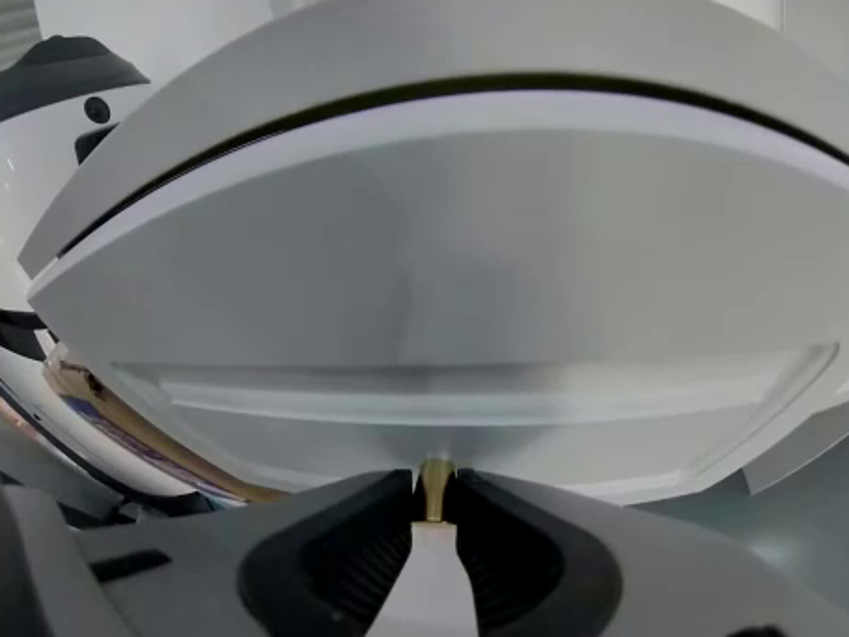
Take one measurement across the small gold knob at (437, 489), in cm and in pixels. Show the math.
Real size ≈ 2.1 cm
Edge pixels: (437, 458), (437, 522)
Size in pixels = 522 - 458 = 64 px
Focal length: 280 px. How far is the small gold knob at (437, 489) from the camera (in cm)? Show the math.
Depth = focal length × real size / size in pixels = 280 × 2.1 / 64 = 9.2 cm
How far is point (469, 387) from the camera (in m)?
0.071
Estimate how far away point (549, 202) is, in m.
0.039
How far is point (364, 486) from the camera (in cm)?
6.9
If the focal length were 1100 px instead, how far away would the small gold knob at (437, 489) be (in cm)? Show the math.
Depth = focal length × real size / size in pixels = 1100 × 2.1 / 64 = 36.1 cm
